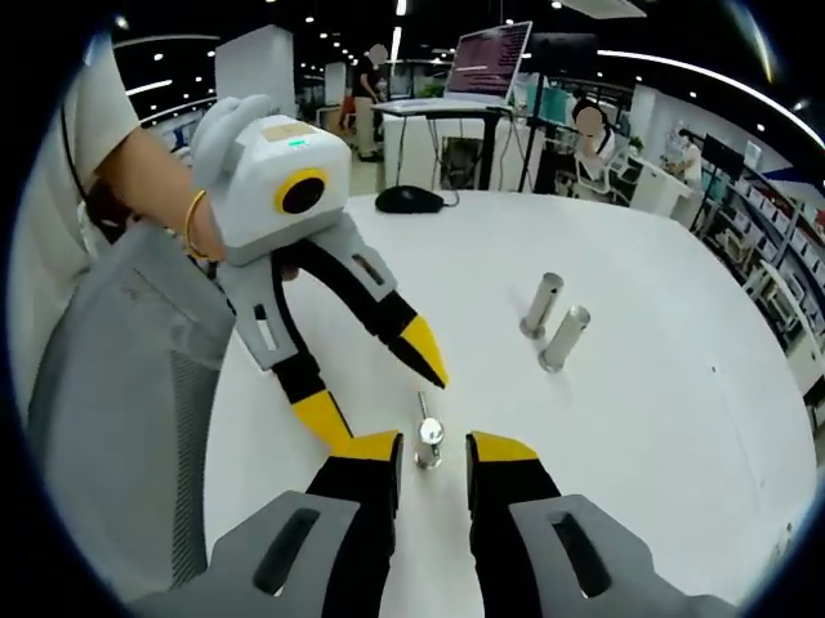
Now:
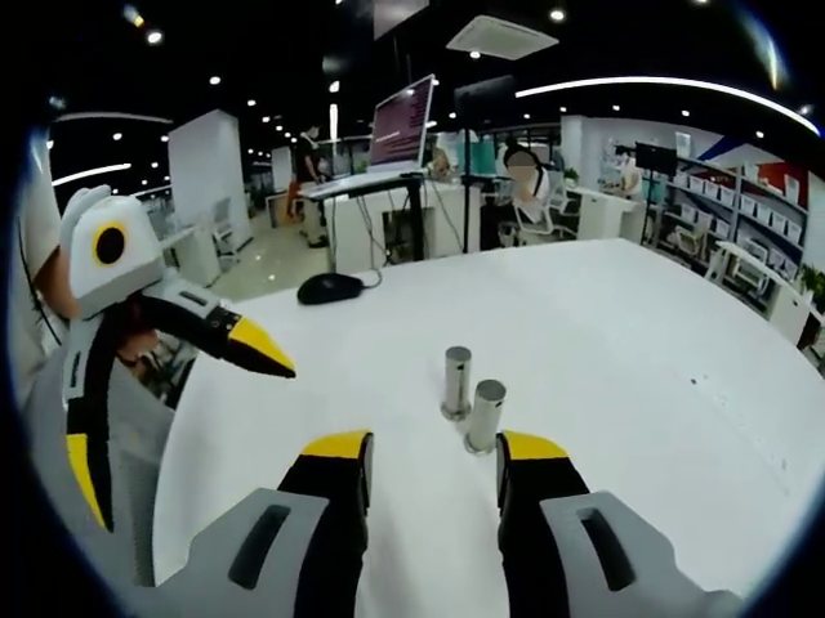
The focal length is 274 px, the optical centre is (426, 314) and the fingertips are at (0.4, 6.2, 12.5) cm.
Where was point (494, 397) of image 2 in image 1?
[583, 319]
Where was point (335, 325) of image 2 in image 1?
[417, 234]
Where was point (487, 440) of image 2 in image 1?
[559, 359]
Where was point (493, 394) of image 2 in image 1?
[582, 317]
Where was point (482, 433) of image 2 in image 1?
[558, 350]
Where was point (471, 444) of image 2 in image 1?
[545, 361]
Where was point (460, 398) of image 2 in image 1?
[541, 320]
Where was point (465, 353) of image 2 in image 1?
[559, 280]
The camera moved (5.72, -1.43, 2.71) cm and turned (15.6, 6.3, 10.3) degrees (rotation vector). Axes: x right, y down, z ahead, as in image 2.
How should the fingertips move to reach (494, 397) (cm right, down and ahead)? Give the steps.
Same point in image 1: (583, 319)
Lens distortion: too large to triangulate
Depth by eye ≈ 15.8 cm
Right of the camera ≈ 4.2 cm
Down from the camera ≈ 5.0 cm
Offset = (right, down, depth) − fingertips = (4.2, 5.0, 15.8) − (0.4, 6.2, 12.5) = (3.8, -1.2, 3.3) cm
Between the fingers? no
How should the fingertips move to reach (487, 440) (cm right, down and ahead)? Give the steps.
Same point in image 1: (559, 359)
Lens distortion: too large to triangulate
Depth by eye ≈ 17.9 cm
Right of the camera ≈ 4.4 cm
Down from the camera ≈ 9.1 cm
Offset = (right, down, depth) − fingertips = (4.4, 9.1, 17.9) − (0.4, 6.2, 12.5) = (4.0, 2.9, 5.4) cm
Between the fingers? no
